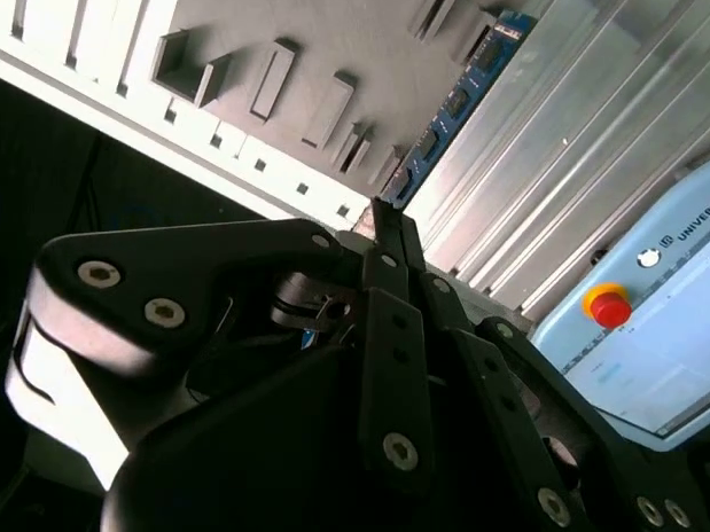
- z offset point (x=134, y=104) from point (x=204, y=454): 29.6 cm
- more remote of the ram at (x=467, y=91) and point (x=112, y=463): the ram at (x=467, y=91)
- point (x=379, y=86) camera range: 33.2 cm
- camera proximity point (x=326, y=139) vs point (x=540, y=384): point (x=540, y=384)
- point (x=272, y=343) distance from viewpoint: 10.9 cm
